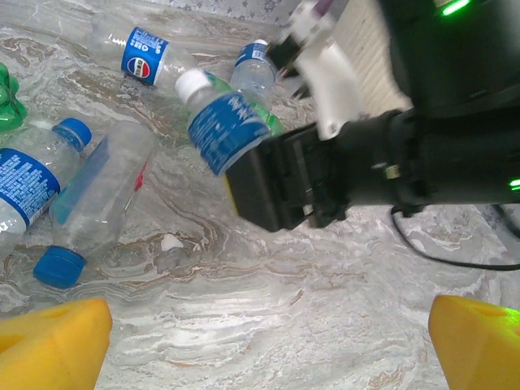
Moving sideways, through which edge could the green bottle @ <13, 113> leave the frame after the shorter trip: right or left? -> left
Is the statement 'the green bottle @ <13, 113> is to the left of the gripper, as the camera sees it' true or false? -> true
